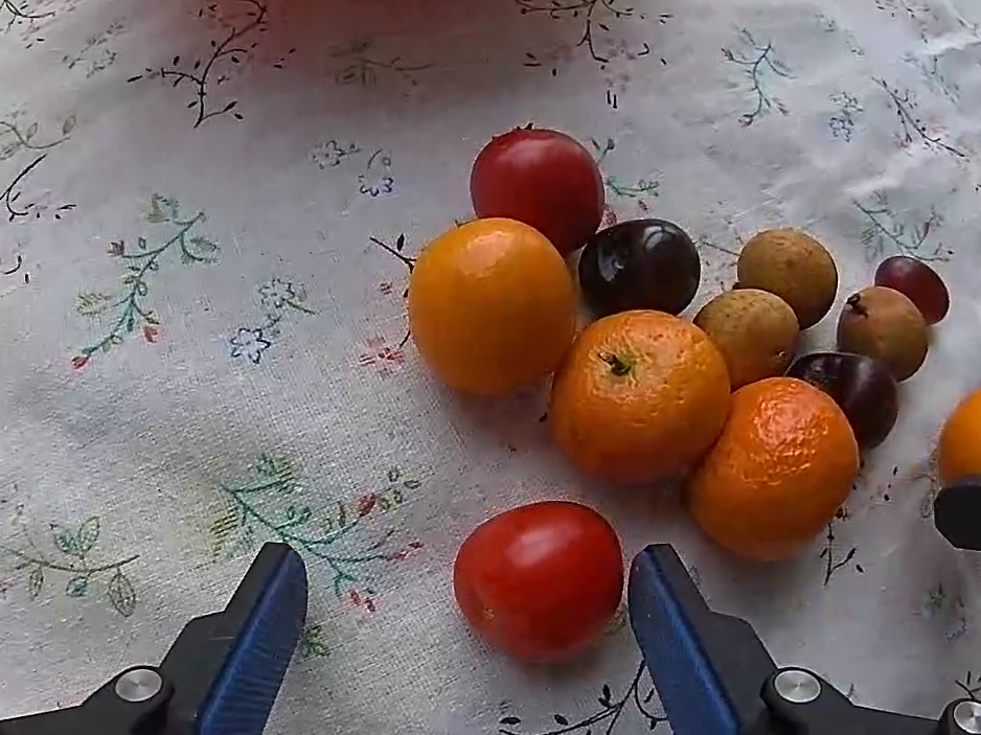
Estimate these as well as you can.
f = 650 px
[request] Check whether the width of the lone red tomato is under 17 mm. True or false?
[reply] false
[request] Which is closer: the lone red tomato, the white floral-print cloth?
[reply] the lone red tomato
